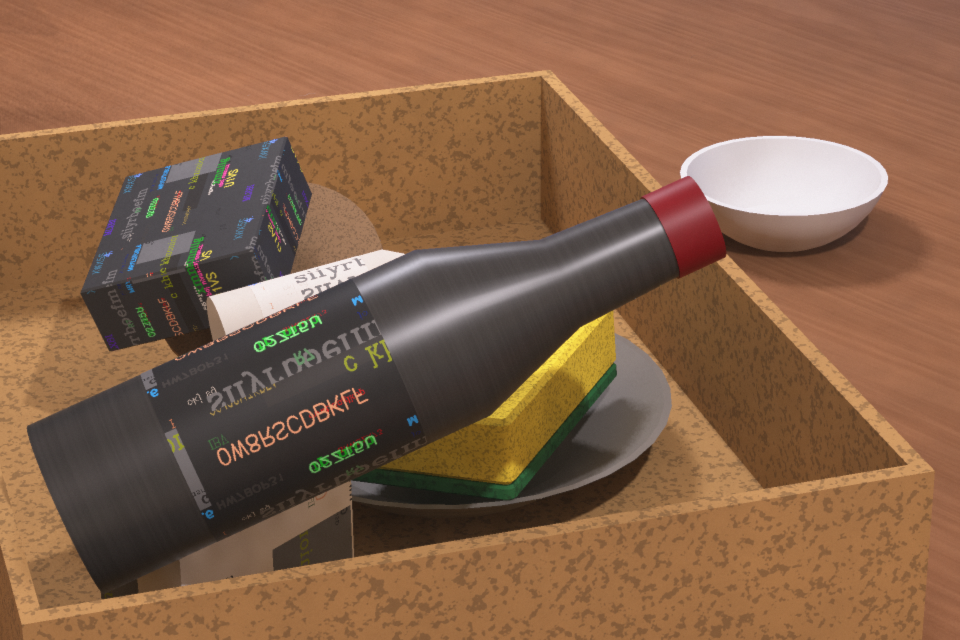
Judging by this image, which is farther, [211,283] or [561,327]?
[211,283]

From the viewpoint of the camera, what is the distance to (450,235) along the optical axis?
119.0 cm

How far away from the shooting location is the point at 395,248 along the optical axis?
1178mm

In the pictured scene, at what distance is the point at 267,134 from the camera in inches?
45.15

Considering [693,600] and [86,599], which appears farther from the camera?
[86,599]

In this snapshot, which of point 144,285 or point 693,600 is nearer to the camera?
point 693,600

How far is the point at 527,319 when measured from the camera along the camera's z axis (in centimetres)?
81.8

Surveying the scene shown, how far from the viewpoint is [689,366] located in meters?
1.03

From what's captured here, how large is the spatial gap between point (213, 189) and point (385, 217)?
0.20 metres

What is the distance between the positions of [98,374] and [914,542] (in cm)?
37.8

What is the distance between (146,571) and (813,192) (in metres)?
0.50

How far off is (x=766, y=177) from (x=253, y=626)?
511mm

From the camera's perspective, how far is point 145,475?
2.614 ft

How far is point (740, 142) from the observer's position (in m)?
1.22

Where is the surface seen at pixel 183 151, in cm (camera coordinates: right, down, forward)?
(-13.3, -7.5, 113.8)

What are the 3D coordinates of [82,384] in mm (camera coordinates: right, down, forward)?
(-165, 27, 1058)

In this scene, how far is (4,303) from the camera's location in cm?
112.9

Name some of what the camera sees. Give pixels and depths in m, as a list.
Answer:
- bottle [344,382]: 0.803 m
